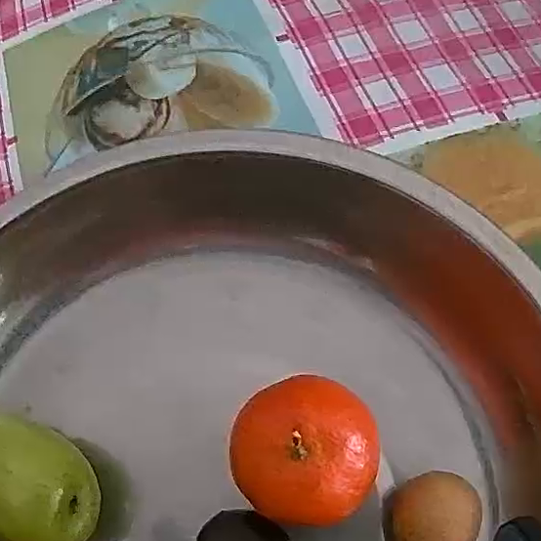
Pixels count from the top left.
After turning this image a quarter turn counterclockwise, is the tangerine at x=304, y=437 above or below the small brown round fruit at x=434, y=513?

below

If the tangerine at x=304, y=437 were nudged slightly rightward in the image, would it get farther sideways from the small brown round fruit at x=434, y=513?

no

